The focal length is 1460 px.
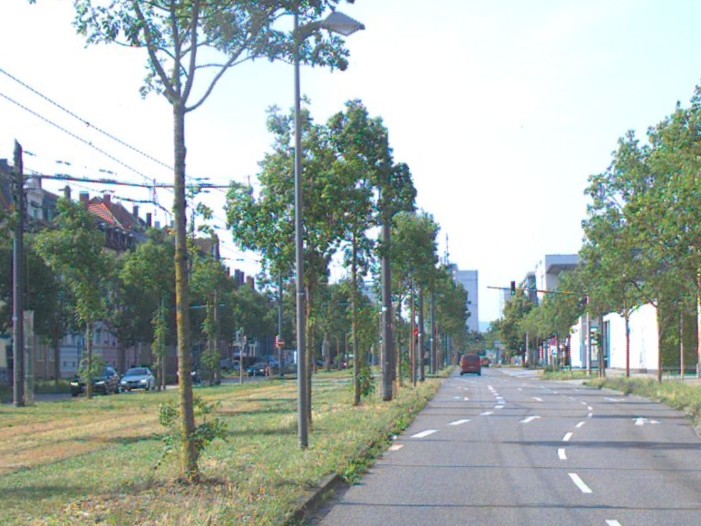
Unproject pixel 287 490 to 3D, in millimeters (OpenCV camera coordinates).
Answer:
(-650, 2270, 15383)

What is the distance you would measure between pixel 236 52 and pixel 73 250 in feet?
128

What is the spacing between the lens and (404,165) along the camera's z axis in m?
42.1

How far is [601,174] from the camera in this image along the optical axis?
5356 cm

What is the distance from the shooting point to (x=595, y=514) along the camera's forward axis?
1476 cm

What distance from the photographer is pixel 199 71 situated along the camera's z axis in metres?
16.1

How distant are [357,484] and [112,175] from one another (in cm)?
3214

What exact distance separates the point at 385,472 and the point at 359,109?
2298 centimetres

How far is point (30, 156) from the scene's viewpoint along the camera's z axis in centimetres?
4914

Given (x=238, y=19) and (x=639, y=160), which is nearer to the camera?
(x=238, y=19)

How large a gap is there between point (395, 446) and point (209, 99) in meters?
11.0

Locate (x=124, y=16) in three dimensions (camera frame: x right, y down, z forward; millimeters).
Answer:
(-2309, -2408, 15620)

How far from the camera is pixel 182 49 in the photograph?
16.4m

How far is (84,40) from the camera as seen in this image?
1545 cm

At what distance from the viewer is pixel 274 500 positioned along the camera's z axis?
47.4 ft

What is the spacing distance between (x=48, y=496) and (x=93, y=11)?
494 centimetres

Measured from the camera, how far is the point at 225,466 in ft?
63.0

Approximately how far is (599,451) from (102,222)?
3394cm

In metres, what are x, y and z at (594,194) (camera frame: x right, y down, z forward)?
(9.26, -2.50, 55.36)
